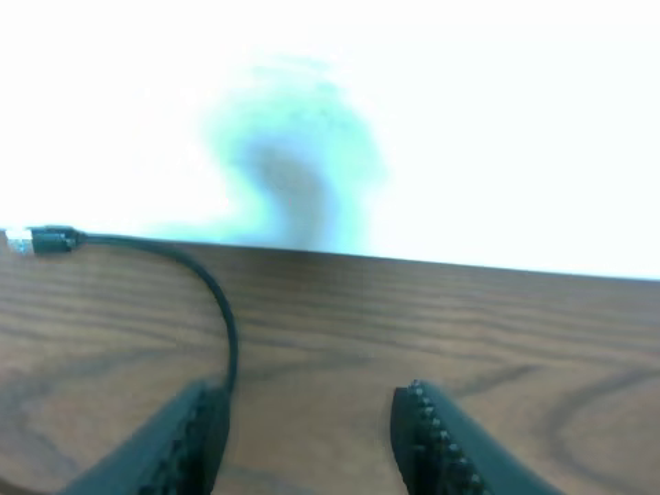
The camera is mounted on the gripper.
What's the depth of the point at (543, 150) in this frame? Tell me briefly.
The depth is 231 mm.
At what distance from the camera does the point at (374, 296) appear? Tell me briefly.
The point at (374, 296) sits about 275 mm away.
Quick one: depth of the point at (597, 327)? Tell me briefly.
295 mm from the camera.
